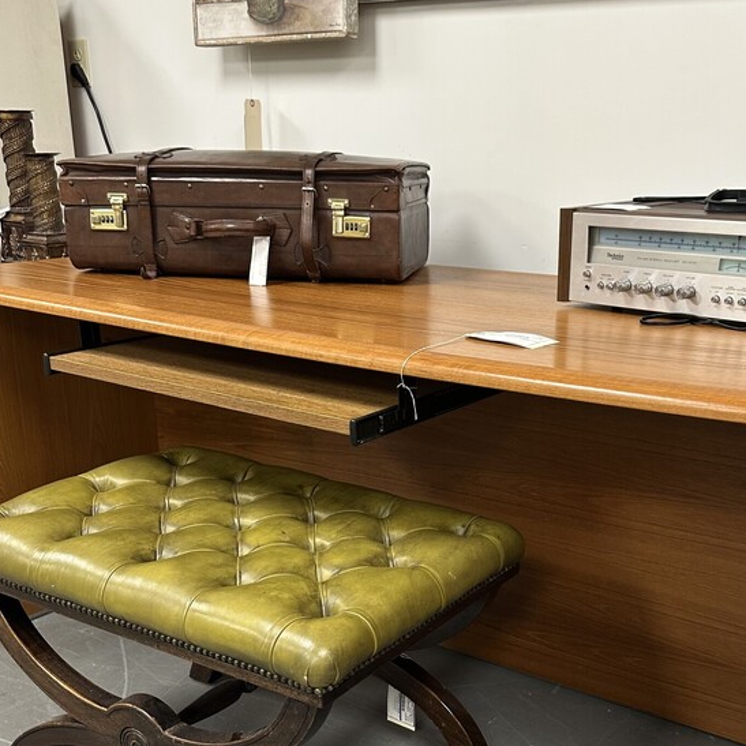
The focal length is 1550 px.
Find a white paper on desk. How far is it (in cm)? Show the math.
Pixel: (512, 338)
Edge pixels: (465, 334), (558, 341)
Span in pixels = sqrt((558 - 465)**2 + (341 - 334)**2) = 93 px
True span ~ 10.1 cm
Depth = focal length * true span / span in pixels = 1550 * 10.1 / 93 = 168.3 cm
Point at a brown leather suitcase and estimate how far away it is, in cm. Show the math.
Pixel: (244, 209)
Edge pixels: (64, 209), (427, 217)
Span in pixels = sqrt((427 - 64)**2 + (217 - 209)**2) = 363 px
True span ~ 48.8 cm
Depth = focal length * true span / span in pixels = 1550 * 48.8 / 363 = 208.4 cm
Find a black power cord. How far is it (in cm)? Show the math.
Pixel: (93, 100)
Edge pixels: (74, 63), (111, 152)
Span in pixels = sqrt((111 - 74)**2 + (152 - 63)**2) = 96 px
True span ~ 17.3 cm
Depth = focal length * true span / span in pixels = 1550 * 17.3 / 96 = 279.3 cm
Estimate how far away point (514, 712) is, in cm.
218.0
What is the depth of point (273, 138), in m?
2.52
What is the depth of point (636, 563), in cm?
210.7
